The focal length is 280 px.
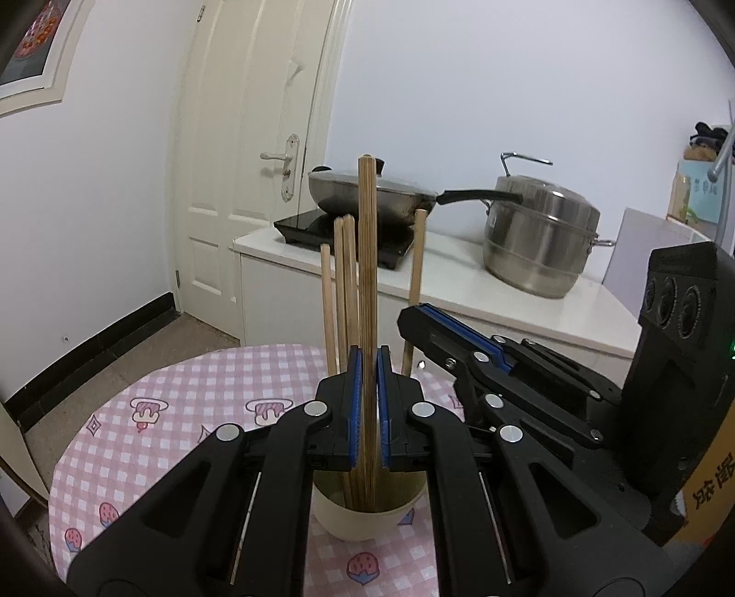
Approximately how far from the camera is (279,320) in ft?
1.878

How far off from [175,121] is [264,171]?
68.9 cm

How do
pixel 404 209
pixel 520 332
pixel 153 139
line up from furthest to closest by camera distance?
pixel 153 139 → pixel 404 209 → pixel 520 332

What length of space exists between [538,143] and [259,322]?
927 mm

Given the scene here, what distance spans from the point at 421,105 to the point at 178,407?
93.9 cm

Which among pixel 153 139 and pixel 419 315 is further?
pixel 153 139

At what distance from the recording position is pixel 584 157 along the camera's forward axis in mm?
648

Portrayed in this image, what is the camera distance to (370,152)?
858 mm

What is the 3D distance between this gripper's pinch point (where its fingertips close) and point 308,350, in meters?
0.276

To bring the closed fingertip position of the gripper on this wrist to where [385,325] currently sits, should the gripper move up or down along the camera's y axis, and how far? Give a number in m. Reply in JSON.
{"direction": "down", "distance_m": 0.039}

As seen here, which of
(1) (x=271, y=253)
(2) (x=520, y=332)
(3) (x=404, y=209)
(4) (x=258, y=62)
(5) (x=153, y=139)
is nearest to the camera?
(2) (x=520, y=332)

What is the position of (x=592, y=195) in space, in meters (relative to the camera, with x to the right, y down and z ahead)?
(0.725, -0.288, 0.683)

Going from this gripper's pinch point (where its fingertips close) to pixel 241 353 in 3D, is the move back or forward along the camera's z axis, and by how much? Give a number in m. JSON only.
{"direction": "forward", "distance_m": 0.220}

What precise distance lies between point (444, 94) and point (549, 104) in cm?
34.5

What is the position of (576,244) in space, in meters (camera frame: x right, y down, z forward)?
(0.435, -0.083, 0.479)

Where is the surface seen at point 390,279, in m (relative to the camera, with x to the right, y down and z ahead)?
(0.036, -0.007, 0.496)

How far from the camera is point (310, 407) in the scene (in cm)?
7.8

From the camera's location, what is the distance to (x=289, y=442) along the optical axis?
0.207ft

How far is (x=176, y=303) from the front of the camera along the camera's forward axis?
1.439 metres

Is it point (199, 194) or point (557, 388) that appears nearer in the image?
point (557, 388)

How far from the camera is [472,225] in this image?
0.854m

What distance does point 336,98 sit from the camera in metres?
0.814

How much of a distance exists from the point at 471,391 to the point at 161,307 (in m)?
1.803

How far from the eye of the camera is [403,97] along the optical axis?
756 mm

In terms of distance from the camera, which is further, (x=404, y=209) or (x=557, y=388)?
(x=404, y=209)

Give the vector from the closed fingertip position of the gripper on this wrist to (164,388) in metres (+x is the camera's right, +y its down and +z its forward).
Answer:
(-0.245, 0.091, 0.127)

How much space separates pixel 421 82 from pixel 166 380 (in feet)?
3.174
